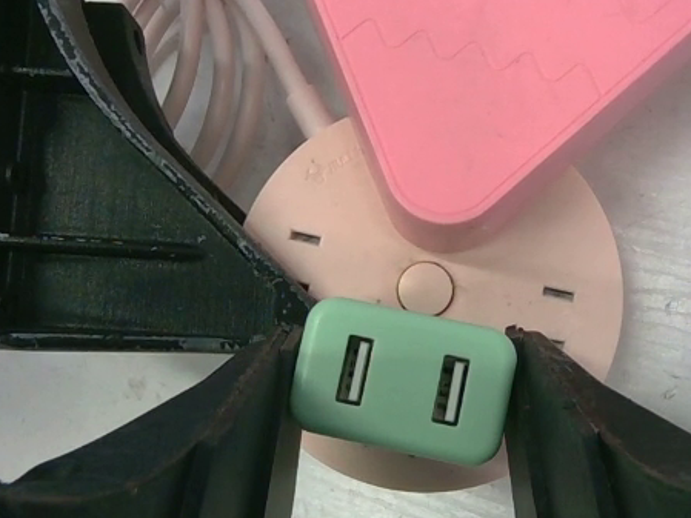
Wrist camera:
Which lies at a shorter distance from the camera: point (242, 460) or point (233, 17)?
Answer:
Point (242, 460)
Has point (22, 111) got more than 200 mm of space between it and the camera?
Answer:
No
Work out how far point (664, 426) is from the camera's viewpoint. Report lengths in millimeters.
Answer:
85 mm
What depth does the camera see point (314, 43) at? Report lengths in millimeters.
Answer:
250 mm
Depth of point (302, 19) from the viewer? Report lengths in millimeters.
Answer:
253 mm
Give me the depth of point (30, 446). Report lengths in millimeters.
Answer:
284 mm
